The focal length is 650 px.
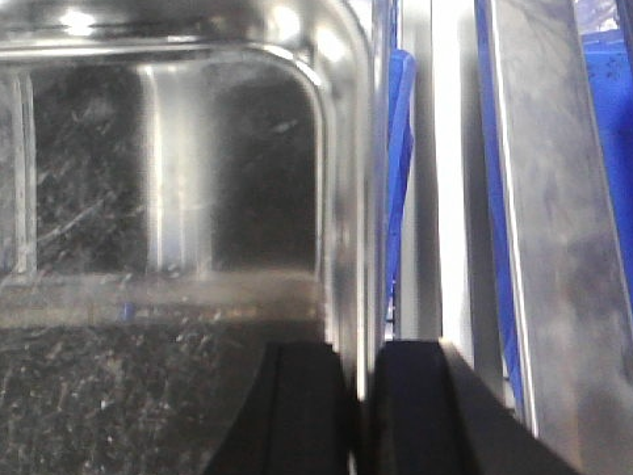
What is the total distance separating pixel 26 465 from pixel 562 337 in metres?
0.17

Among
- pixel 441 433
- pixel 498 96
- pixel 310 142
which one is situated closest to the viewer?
pixel 441 433

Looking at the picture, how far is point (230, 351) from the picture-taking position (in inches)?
7.12

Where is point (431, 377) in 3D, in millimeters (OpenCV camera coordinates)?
(17, 21, 99)

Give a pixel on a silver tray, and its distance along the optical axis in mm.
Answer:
[122, 150], 196 mm

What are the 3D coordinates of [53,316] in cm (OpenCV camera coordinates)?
(-7.6, 2.3, 19.3)

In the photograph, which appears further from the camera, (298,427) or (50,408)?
(50,408)

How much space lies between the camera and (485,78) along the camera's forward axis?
0.892ft

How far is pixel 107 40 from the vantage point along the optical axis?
0.628 feet

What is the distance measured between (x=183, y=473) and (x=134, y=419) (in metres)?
0.02

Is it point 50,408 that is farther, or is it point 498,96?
point 498,96

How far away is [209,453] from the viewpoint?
0.18m

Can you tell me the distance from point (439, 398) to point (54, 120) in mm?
154

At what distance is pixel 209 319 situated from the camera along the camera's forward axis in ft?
0.60

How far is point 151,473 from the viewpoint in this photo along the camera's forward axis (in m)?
0.18

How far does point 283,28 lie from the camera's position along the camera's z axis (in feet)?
0.58

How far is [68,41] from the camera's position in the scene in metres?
0.19

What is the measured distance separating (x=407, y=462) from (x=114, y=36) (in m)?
0.15
